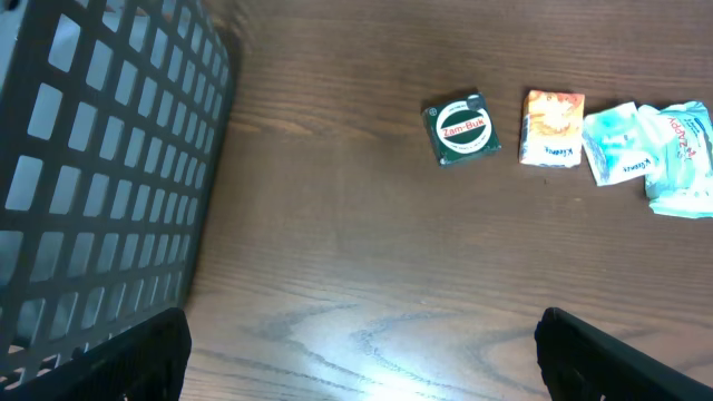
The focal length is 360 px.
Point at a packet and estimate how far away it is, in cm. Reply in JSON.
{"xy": [680, 182], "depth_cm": 34.1}
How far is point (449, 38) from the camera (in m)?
0.411
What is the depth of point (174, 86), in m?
0.276
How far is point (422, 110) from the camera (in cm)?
40.3
